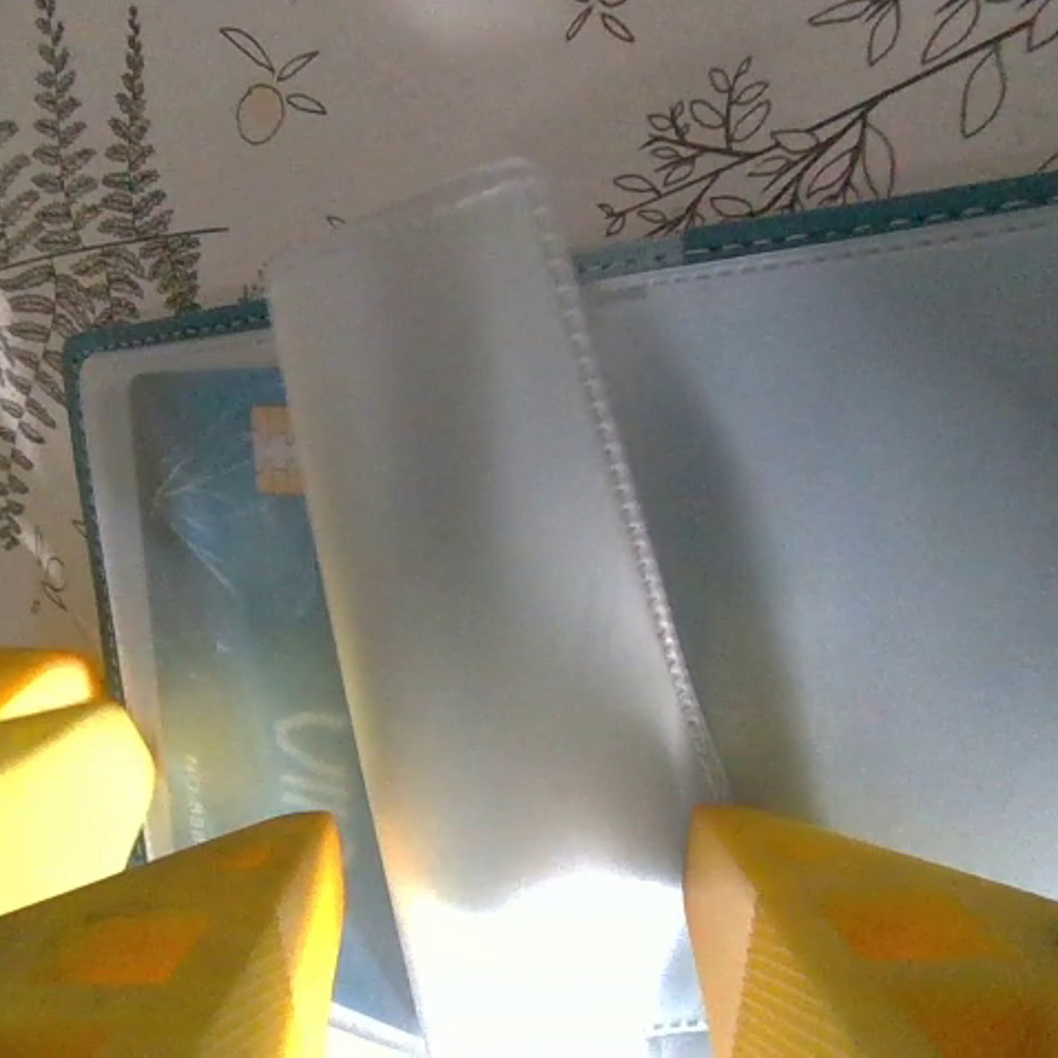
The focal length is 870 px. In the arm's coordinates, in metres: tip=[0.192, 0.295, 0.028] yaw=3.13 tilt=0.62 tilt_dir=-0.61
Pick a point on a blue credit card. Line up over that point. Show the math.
Blue credit card: pixel (255, 720)
Going straight down, the gripper lands at: (551, 825)
Error right in the image ~ -0.050 m
Error up in the image ~ 0.004 m
Image right, in the arm's axes = (cos(yaw), sin(yaw)) = (cos(3.13), sin(3.13)) = (-1.000, 0.012)
Image up, in the arm's axes = (-sin(yaw), cos(yaw)) = (-0.012, -1.000)
Move = error right * image right + error up * image up = -0.050 * (-1.000, 0.012) + 0.004 * (-0.012, -1.000) = (0.050, -0.005) m
Goal = tip + move = (0.192, 0.295) + (0.050, -0.005) = (0.242, 0.290) m
Length of the move = sqrt(0.050**2 + (-0.005)**2) = 0.050 m
Lined up before moving (within 0.02 m)? 0.050 >= 0.02, so no
